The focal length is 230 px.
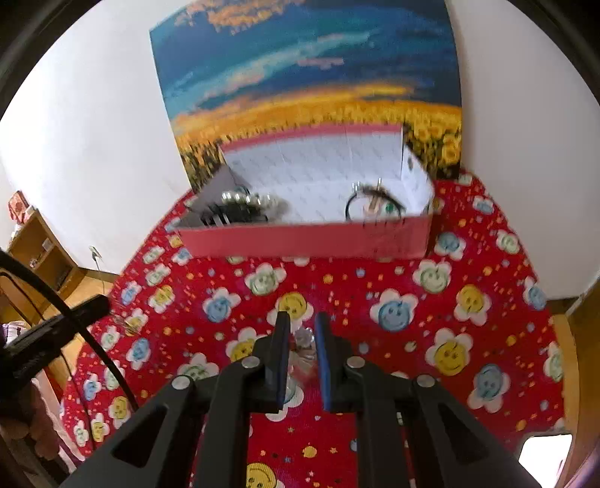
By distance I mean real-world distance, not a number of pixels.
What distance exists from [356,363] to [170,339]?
0.198m

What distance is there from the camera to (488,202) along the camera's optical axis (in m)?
0.236

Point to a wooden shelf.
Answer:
[41,248]

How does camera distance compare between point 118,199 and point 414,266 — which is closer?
point 414,266

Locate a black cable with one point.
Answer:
(94, 345)

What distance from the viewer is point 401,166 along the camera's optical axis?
0.286 meters

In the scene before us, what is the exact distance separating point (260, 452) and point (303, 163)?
0.347 m

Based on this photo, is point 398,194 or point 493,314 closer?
point 493,314

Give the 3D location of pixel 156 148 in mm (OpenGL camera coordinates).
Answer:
(-346, 267, -423)

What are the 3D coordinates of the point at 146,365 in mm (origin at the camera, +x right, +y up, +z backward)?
(-156, -106, -175)

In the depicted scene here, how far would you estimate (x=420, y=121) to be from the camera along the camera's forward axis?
0.813 ft

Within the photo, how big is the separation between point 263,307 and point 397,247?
0.435ft

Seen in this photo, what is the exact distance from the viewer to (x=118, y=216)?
2.113ft

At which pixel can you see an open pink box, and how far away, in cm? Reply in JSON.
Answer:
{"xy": [300, 240], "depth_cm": 21.1}

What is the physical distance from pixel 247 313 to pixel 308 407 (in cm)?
10.0

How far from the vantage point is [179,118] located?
318mm

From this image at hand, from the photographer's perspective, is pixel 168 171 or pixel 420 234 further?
pixel 168 171

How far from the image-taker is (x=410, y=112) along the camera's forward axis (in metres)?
0.244

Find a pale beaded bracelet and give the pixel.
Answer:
(305, 340)

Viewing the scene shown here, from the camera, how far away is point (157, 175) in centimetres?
48.0

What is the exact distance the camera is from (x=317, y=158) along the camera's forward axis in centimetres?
31.0
